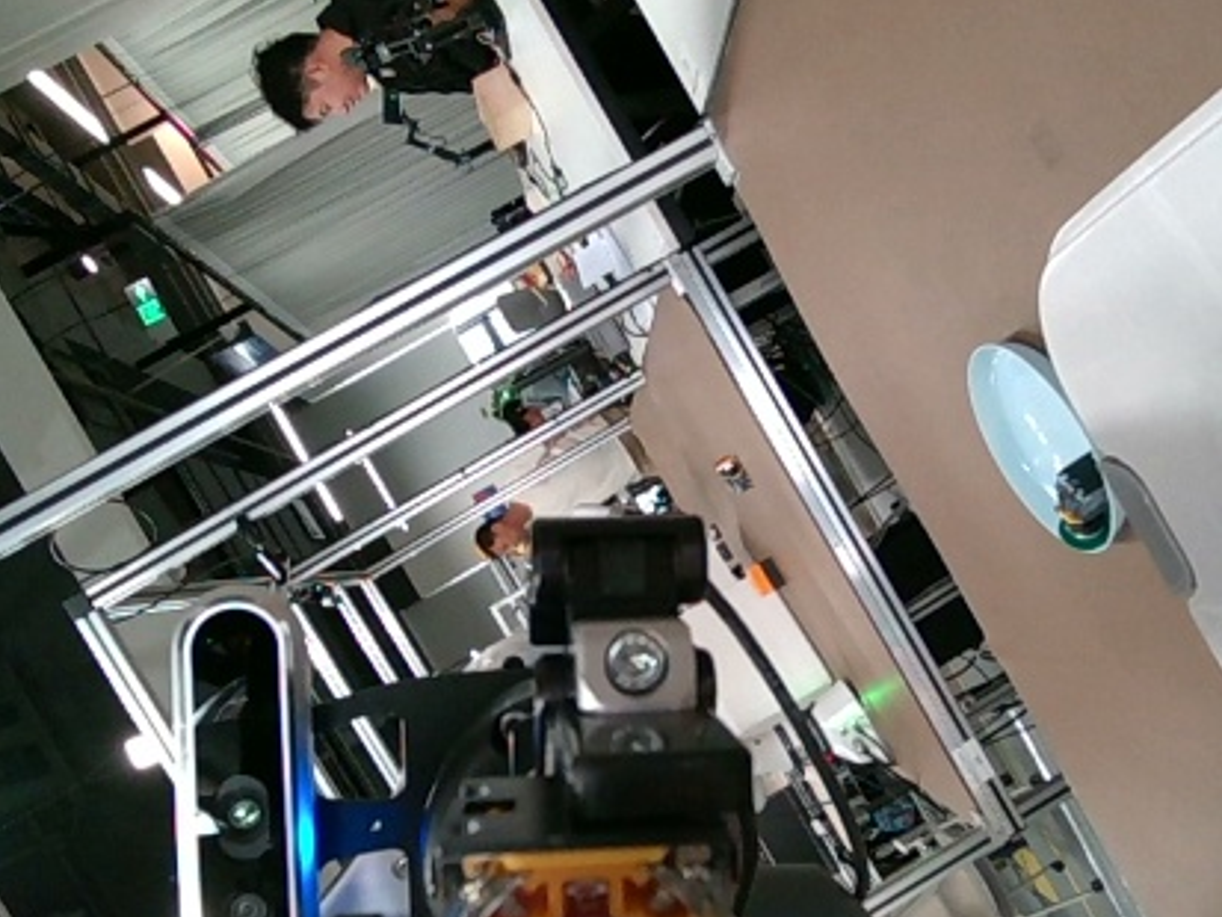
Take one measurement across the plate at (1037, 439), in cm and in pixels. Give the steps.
Real size ~ 17.7 cm
Edges: (987, 347), (1095, 551)
Size in the image = sqrt((1095 - 987)**2 + (551 - 347)**2) = 231 px
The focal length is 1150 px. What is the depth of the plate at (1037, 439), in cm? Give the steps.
Depth = focal length * real size / size in the image = 1150 * 17.7 / 231 = 88.1 cm
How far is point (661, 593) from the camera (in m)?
0.178
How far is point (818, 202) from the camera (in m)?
1.139
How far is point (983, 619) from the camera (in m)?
1.373
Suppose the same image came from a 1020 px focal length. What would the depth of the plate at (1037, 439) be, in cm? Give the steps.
Depth = focal length * real size / size in the image = 1020 * 17.7 / 231 = 78.2 cm
